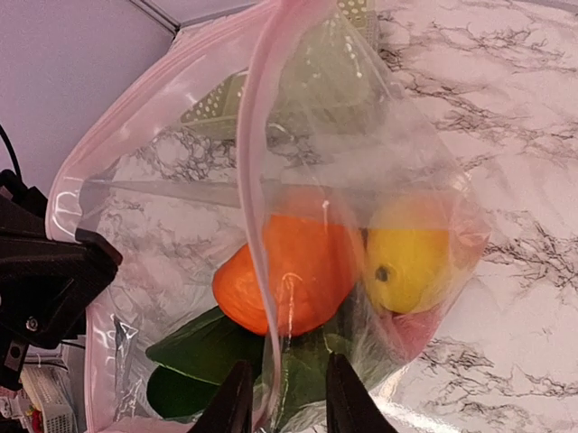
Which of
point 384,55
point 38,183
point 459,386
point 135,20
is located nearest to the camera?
point 459,386

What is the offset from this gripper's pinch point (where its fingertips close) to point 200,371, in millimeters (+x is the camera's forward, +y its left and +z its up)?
(20, 36, -13)

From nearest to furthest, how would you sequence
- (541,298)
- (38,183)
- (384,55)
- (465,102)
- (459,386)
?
1. (541,298)
2. (459,386)
3. (465,102)
4. (384,55)
5. (38,183)

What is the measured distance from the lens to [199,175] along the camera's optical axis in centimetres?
51.6

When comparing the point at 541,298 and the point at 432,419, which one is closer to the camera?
the point at 541,298

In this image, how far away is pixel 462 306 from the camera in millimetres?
277

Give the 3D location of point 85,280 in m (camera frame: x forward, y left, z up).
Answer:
(0.089, 0.066, -0.022)

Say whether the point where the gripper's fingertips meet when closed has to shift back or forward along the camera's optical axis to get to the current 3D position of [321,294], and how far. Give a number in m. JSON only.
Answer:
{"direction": "forward", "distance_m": 0.034}

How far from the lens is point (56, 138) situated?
0.595 m

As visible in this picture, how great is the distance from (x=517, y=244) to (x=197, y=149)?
50.4 cm

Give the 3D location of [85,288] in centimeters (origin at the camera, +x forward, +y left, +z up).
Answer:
(9.2, 6.9, -2.6)

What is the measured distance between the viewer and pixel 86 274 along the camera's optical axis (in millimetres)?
87

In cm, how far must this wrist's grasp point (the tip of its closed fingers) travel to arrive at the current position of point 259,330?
4.0

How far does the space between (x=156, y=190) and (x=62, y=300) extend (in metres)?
0.507

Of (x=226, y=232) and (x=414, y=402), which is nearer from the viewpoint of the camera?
(x=414, y=402)

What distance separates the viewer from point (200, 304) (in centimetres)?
45.2

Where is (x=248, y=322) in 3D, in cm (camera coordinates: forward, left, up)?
(13.2, 1.5, -4.8)

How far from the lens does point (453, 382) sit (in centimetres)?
26.0

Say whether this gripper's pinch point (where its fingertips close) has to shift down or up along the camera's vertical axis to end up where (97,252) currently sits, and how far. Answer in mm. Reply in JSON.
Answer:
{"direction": "up", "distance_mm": 39}

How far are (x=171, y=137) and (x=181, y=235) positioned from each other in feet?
0.704

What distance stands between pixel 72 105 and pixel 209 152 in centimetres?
42.8

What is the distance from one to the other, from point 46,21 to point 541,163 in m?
0.956

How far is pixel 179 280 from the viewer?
1.590ft

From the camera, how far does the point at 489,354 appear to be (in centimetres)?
24.9

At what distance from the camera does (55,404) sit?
56.6cm

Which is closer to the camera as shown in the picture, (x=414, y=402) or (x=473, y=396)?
(x=473, y=396)

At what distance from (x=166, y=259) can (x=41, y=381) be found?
597mm
